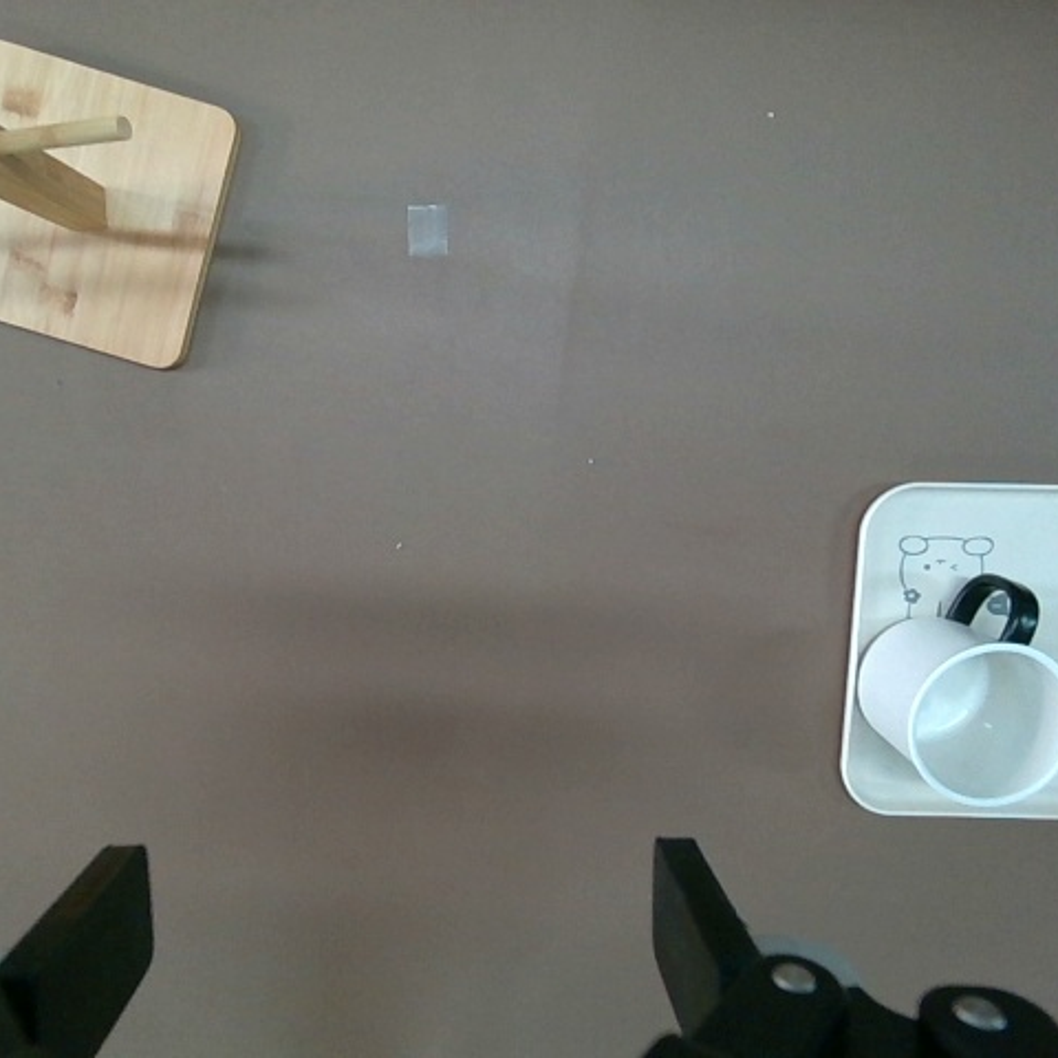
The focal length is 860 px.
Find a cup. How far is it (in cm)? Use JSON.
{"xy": [979, 710], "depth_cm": 53.3}
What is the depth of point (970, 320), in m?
0.521
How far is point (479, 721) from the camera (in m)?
0.563
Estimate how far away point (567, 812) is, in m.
0.570
